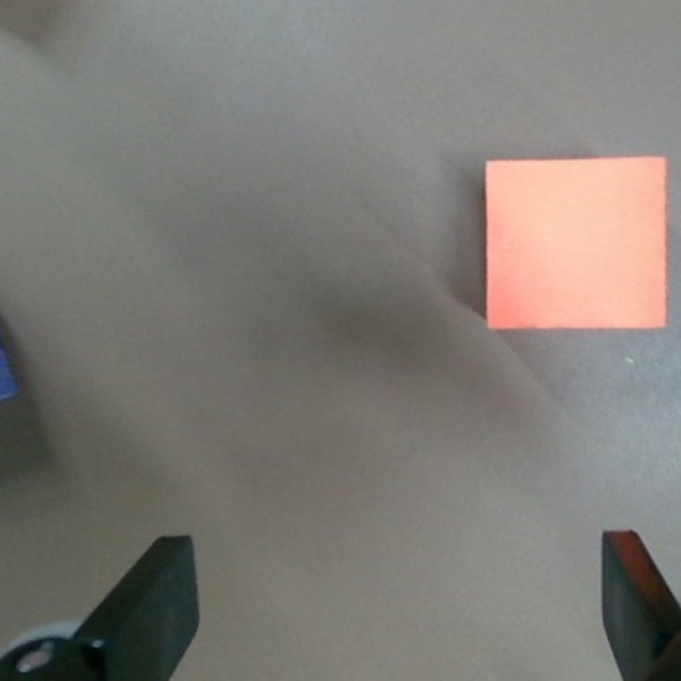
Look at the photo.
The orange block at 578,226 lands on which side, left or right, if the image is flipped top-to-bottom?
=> right
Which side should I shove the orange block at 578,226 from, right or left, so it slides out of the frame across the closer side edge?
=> left
